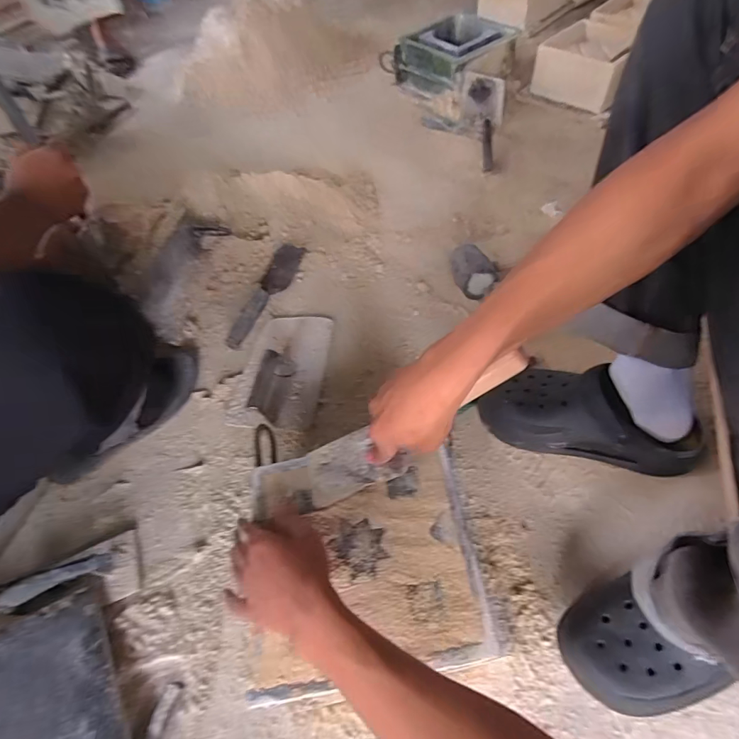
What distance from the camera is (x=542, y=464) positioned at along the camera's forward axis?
57.1 centimetres

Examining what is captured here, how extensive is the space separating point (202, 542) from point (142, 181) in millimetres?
1221

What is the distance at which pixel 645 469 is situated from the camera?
523mm

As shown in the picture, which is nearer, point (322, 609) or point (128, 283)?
point (322, 609)

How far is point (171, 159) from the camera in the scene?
4.383ft

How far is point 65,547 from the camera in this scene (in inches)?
24.18

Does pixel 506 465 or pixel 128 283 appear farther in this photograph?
pixel 128 283

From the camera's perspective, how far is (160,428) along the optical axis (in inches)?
27.28

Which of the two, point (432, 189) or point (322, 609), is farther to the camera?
point (432, 189)

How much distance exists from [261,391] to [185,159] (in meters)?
1.062

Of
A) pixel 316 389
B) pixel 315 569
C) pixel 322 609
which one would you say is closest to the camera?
pixel 322 609

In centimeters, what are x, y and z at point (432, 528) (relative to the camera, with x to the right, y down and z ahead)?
(6.6, 16.6, 43.0)

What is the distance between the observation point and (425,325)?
757mm

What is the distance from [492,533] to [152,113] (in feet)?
5.156

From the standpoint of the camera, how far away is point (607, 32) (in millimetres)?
1151

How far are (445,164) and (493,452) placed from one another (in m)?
0.787

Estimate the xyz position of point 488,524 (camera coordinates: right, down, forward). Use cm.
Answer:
(15.8, 20.6, 54.4)

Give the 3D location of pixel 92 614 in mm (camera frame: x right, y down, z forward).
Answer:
(-349, 311, 532)

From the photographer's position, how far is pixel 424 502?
0.444 m

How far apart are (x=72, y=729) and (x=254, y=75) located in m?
1.485

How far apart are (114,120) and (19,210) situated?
3.434 feet

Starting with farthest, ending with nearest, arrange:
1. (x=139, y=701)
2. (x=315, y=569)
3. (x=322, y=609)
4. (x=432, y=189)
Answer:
1. (x=432, y=189)
2. (x=139, y=701)
3. (x=315, y=569)
4. (x=322, y=609)

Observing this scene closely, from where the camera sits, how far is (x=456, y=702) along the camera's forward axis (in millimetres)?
259
